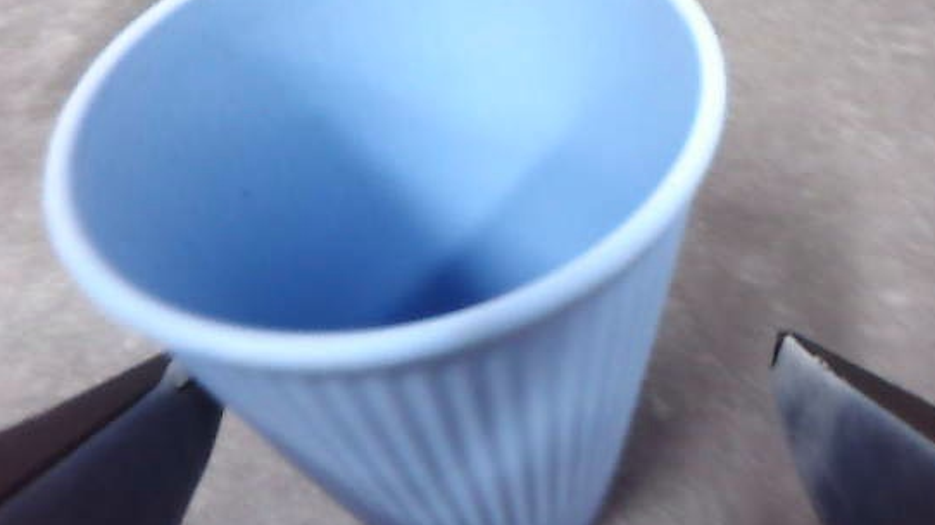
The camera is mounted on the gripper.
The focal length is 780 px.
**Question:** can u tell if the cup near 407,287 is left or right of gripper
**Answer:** left

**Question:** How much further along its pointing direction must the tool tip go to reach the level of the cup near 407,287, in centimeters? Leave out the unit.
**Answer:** 4

